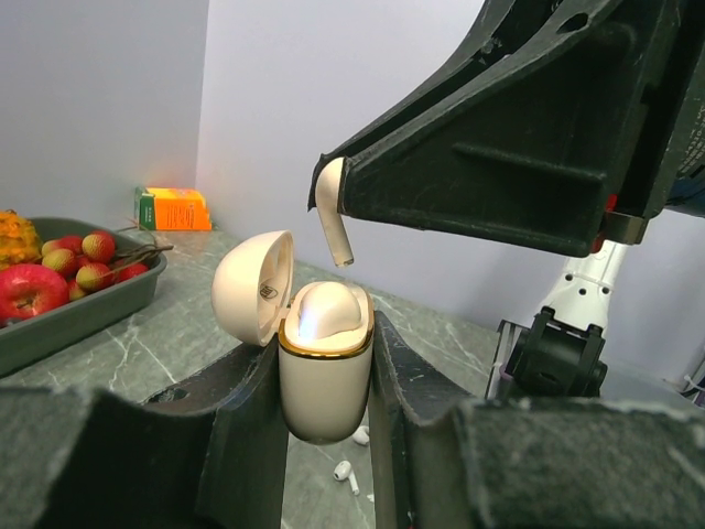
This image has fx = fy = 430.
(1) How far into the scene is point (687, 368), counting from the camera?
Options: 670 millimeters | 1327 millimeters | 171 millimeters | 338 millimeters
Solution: 670 millimeters
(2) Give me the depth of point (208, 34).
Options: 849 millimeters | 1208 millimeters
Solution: 849 millimeters
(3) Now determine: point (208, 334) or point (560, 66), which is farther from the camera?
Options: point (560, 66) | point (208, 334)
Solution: point (208, 334)
